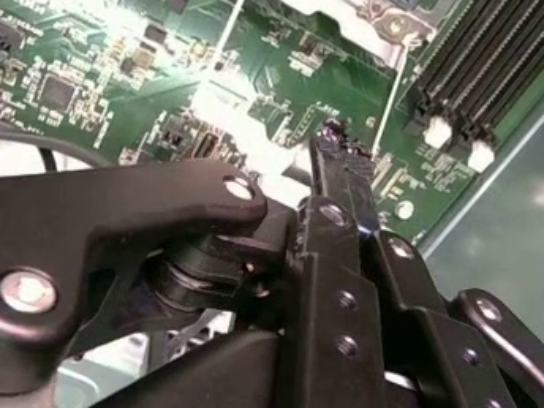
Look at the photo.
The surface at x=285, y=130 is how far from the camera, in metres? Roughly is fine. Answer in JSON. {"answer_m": 0.25}
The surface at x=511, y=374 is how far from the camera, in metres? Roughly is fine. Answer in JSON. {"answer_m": 0.11}
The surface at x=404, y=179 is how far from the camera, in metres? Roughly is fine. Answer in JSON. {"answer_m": 0.26}
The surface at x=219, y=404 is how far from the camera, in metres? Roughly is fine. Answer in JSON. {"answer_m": 0.07}
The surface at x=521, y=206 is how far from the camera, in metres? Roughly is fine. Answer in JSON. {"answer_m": 0.23}
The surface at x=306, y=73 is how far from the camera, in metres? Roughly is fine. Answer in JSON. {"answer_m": 0.24}
